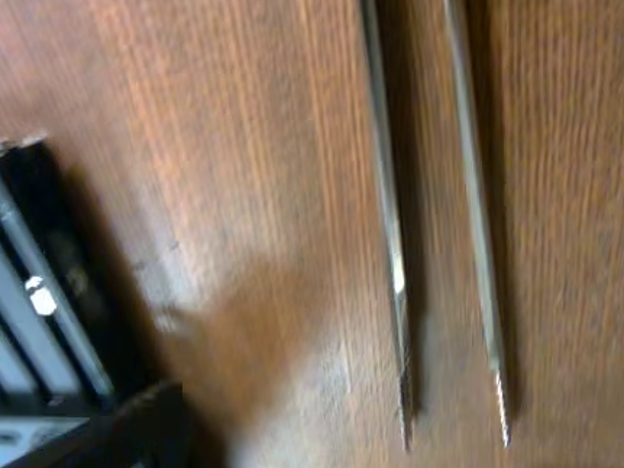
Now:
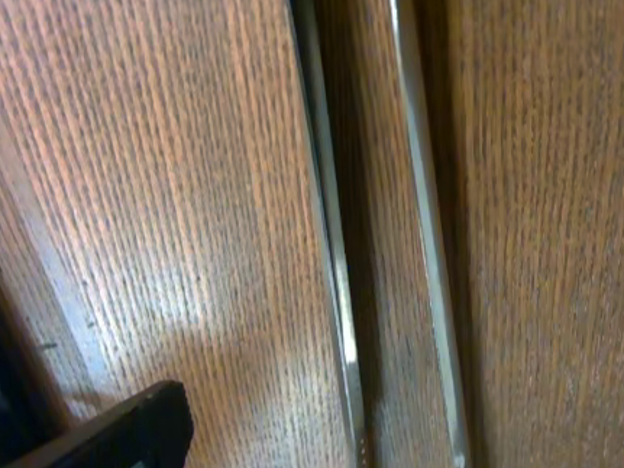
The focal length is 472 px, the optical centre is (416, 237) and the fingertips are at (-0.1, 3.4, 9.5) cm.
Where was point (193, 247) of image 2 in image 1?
[261, 174]
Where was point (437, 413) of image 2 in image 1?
[475, 324]
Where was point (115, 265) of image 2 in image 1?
[194, 192]
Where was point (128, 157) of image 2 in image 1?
[207, 92]
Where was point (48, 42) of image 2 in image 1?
out of view
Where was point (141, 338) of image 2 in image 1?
[216, 258]
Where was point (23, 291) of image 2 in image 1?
[117, 218]
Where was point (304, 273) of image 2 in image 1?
[358, 196]
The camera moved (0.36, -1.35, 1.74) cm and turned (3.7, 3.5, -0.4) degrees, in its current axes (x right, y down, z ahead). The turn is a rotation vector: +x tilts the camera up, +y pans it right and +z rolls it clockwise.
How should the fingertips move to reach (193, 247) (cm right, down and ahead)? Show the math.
Match in image 1: (261, 174)
Lens distortion: small
With the camera's turn undone = (261, 174) rotated by (-3.7, -3.5, 0.4) degrees = (230, 203)
Shift in y = 203 - 247 = -44 px
Pixels from centre = 203 - 237 = -34 px
Depth = (focal length * move down - pixels from centre * move ahead) / shift = (472 * (-1.35) - (-34) * 1.74) / (-44) = (-637.2 - (-59.16)) / (-44) = -578.04 / (-44) = 13.1 cm
Right of the camera = (x - centre x) * depth / focal length = (193 - 416) * 13.1 / 472 = -6.2 cm
Down from the camera = (y - centre y) * depth / focal length = (247 - 237) * 13.1 / 472 = 0.3 cm
From the fingertips = (right, down, depth) - fingertips = (-6.2, 0.3, 13.1) - (-0.1, 3.4, 9.5) = (-6.1, -3.1, 3.6) cm
If I closed now, would that point be between the fingertips? no
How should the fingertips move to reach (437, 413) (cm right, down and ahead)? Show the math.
Match in image 1: (475, 324)
Lens distortion: small
With the camera's turn undone = (475, 324) rotated by (-3.7, -3.5, 0.4) degrees = (446, 356)
Shift in y = 356 - 413 = -57 px
Pixels from centre = 356 - 237 = 119 px
Depth = (focal length * move down - pixels from centre * move ahead) / shift = (472 * (-1.35) - 119 * 1.74) / (-57) = (-637.2 - 207.06) / (-57) = -844.26 / (-57) = 14.8 cm
Right of the camera = (x - centre x) * depth / focal length = (437 - 416) * 14.8 / 472 = 0.7 cm
Down from the camera = (y - centre y) * depth / focal length = (413 - 237) * 14.8 / 472 = 5.5 cm
From the fingertips = (right, down, depth) - fingertips = (0.7, 5.5, 14.8) - (-0.1, 3.4, 9.5) = (0.8, 2.1, 5.3) cm
If I closed now, would that point be between the fingertips? no
